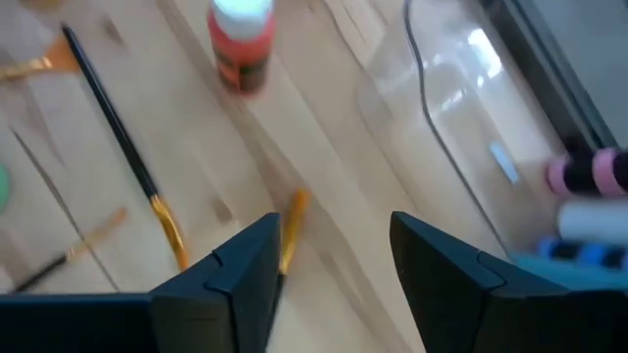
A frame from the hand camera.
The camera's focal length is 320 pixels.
### Suppose the thin paintbrush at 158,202 was the goal and the gripper had been traveling to the left as the camera sees it. Has it stopped short or overshot?
Stopped short

### Say someone nudges the thin paintbrush straight away from the middle of the picture. Would it slide right or left?
Left

### If you slide a sheet of paper down over the printed photo from its top edge, which of the thin paintbrush or the white cap at 242,15 gets hidden first?
The white cap

